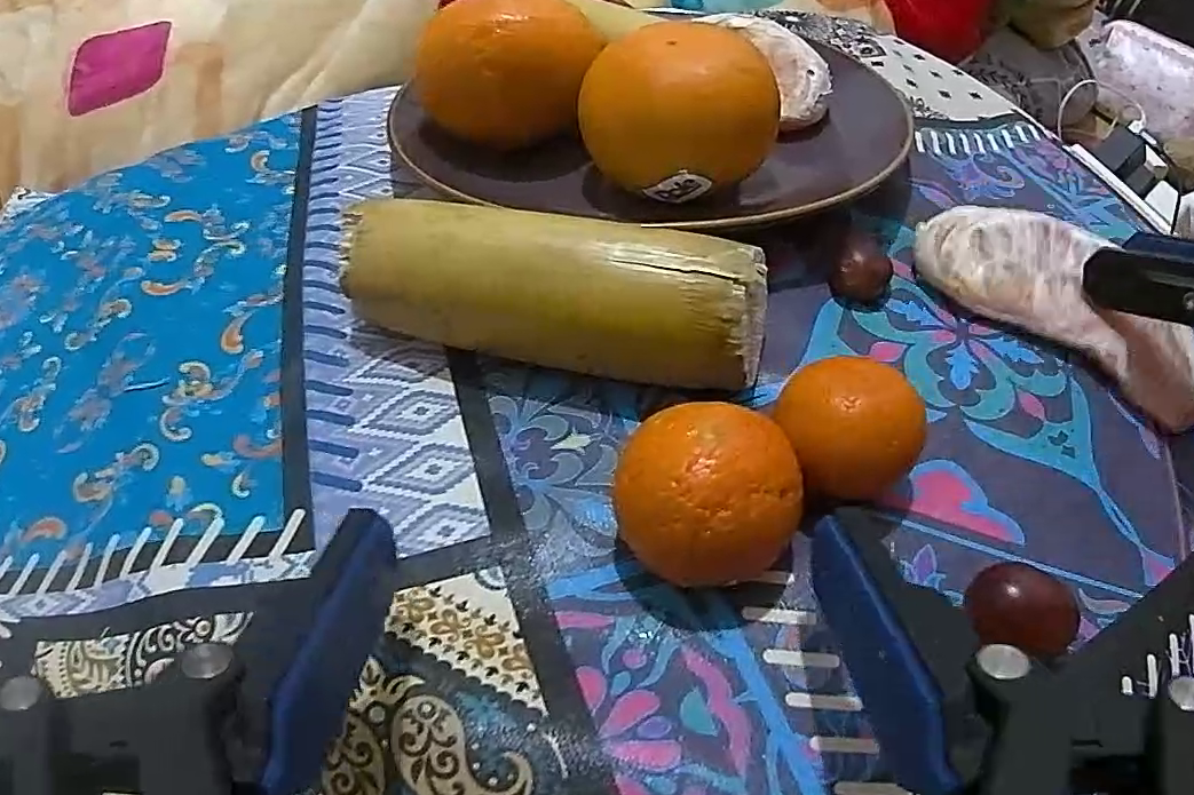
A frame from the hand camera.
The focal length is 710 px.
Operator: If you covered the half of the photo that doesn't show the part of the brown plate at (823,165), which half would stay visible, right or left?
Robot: Right
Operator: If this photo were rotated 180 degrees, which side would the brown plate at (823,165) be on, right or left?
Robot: Left
